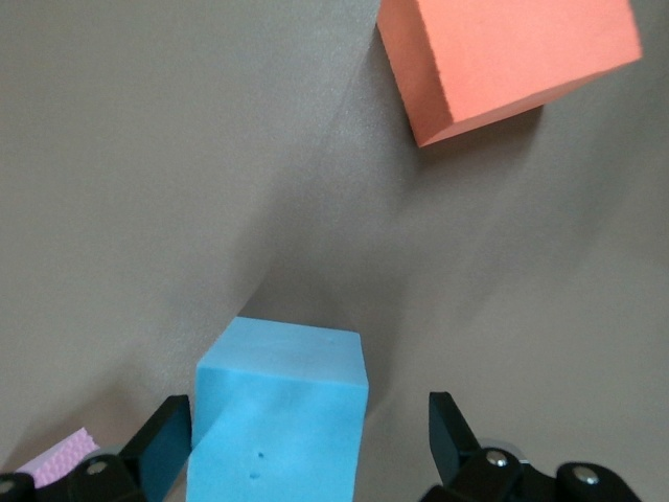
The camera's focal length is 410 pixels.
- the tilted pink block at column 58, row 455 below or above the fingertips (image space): below
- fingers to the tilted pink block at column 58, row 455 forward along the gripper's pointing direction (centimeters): 2.0
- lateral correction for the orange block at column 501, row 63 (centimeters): right by 6.3
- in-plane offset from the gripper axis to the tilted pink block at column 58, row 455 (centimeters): left by 11.9 / down by 3.7
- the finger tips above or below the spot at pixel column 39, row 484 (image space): above
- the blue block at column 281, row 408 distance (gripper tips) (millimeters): 26
